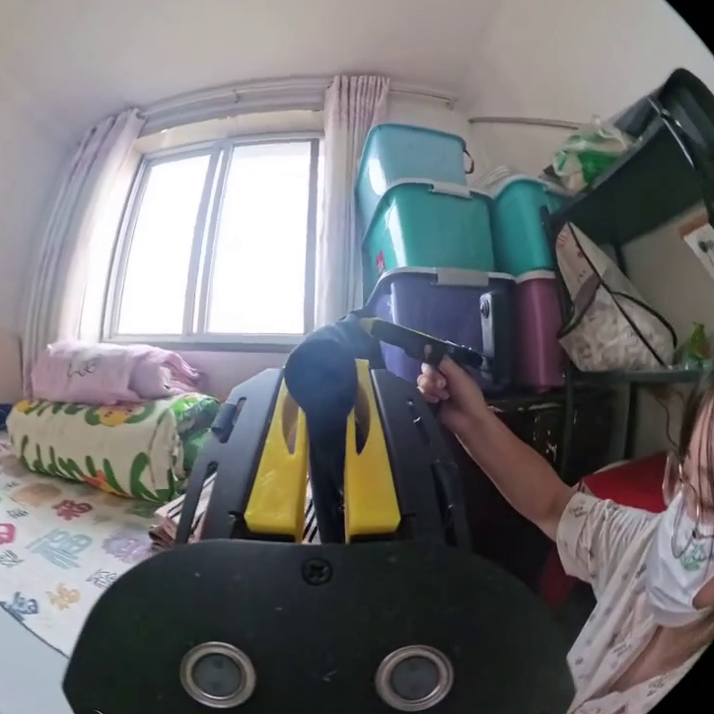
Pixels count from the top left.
Prompt: Can you tell if the spot at column 142, row 398 is closer to the camera than the spot at column 130, row 487? Answer yes or no.
Response: no

Prompt: Can you tell if the spot at column 207, row 372 is closer to the camera than the spot at column 540, row 301? Answer yes or no.
Response: no

Prompt: Can you tell if the spot at column 505, row 205 is closer to the camera than the spot at column 247, row 147? Answer yes or no.
Response: yes

Prompt: The spot at column 157, row 412 is how far from the camera in centimetres? Leave out the unit.
Response: 134

Prompt: Measure the straight-line distance from the spot at column 142, row 398 to the spot at column 247, row 147. Answer in centimetres. Leave out the unit.
Response: 336

Prompt: The spot at column 130, row 487 is how far from the spot at column 505, row 205 in centimetres? Leave out the unit.
Response: 285

Prompt: How far off is the spot at column 157, row 412 from the spot at column 207, row 372 in centimetres? Leave out the unit.
Response: 104

